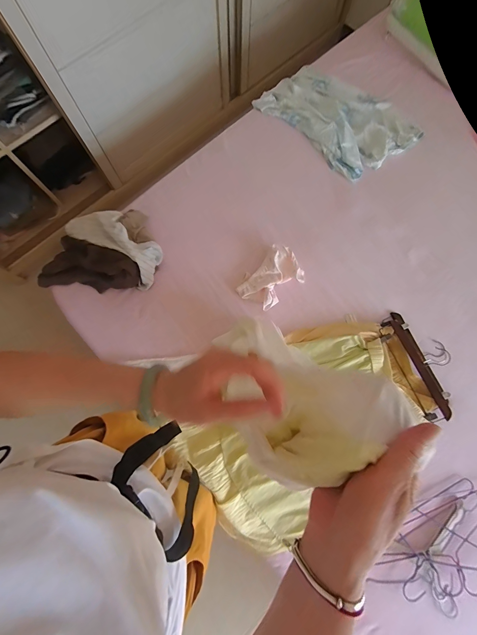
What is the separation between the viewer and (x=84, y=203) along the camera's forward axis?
140.2 cm

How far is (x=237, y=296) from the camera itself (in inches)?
35.86

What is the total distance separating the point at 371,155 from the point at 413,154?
0.145 meters

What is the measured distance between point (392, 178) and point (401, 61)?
0.569 metres

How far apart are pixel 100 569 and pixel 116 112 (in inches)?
56.95

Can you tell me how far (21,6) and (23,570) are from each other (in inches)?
50.57

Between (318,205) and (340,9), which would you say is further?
(340,9)

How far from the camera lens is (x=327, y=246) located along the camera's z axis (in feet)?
3.107

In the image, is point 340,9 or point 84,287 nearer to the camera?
point 84,287

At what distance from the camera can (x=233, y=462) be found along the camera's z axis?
0.781m

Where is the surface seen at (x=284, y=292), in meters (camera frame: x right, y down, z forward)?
(0.149, -0.081, 0.922)

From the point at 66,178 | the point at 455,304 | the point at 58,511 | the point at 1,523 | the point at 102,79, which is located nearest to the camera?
the point at 1,523

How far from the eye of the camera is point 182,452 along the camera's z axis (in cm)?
77.2

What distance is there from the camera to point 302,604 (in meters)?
0.223

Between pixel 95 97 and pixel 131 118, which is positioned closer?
pixel 95 97

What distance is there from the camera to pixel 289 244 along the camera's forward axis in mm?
939

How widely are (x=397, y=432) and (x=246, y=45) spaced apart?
1.783m

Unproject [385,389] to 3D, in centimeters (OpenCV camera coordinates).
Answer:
(12.6, 6.2, 24.6)

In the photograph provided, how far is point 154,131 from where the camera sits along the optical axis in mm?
1349

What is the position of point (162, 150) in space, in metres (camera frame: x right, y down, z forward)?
(-0.384, -0.842, 1.442)

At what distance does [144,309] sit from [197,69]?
116.5cm

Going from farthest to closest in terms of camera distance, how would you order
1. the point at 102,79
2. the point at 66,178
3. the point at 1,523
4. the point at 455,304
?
the point at 66,178, the point at 102,79, the point at 455,304, the point at 1,523

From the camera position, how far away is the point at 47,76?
3.101 feet
